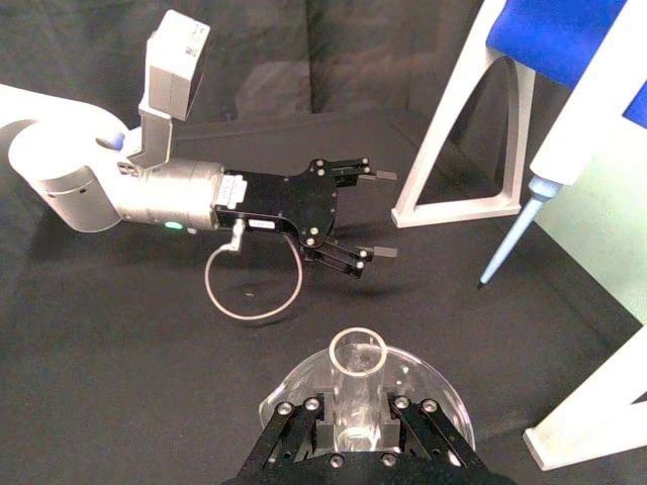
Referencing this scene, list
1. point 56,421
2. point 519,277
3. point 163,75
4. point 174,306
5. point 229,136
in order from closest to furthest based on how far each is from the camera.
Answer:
1. point 163,75
2. point 56,421
3. point 174,306
4. point 519,277
5. point 229,136

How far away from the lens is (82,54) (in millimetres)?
601

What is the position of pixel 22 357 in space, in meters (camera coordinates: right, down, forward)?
(-0.260, 0.099, 0.342)

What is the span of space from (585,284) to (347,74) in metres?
0.50

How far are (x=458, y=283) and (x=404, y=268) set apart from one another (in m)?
0.06

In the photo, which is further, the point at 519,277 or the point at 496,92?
the point at 496,92

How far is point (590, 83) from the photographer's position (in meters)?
0.22

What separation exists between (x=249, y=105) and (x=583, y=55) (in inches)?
21.53

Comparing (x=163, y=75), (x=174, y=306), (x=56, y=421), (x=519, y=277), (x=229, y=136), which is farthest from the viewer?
(x=229, y=136)

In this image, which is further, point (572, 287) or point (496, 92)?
point (496, 92)

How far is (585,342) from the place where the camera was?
1.188ft

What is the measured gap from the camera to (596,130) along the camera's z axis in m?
0.23

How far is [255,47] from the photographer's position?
2.102 ft

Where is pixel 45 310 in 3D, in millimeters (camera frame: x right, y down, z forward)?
(-266, 65, 379)

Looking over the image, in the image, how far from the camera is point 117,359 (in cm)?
34.1

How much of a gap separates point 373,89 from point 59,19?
1.639 feet

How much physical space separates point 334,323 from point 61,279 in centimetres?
28.8

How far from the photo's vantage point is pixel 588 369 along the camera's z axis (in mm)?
342

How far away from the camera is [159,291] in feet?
1.31

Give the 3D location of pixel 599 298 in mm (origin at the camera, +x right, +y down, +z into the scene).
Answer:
(281, 56, 399)

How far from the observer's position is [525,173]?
78.3 cm

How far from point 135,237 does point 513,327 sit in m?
0.41

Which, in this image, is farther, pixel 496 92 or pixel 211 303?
pixel 496 92
